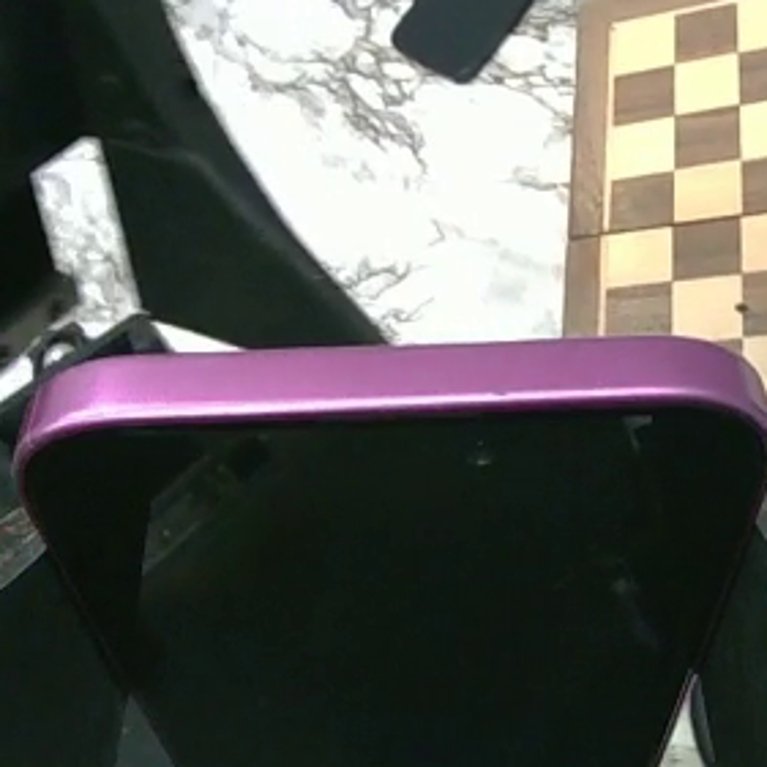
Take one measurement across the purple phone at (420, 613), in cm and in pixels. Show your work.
Actual size ~ 6.8 cm
Edge pixels: (94, 625), (718, 603)
Apparent size = sqrt((718 - 94)**2 + (625 - 603)**2) = 624 px
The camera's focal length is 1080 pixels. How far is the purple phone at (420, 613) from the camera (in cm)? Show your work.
Distance = focal length * actual size / apparent size = 1080 * 6.8 / 624 = 11.8 cm
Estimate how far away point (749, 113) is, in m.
0.49
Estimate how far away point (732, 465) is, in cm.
9.9
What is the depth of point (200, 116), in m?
0.24
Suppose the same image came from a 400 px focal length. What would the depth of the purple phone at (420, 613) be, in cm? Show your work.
Distance = focal length * actual size / apparent size = 400 * 6.8 / 624 = 4.4 cm
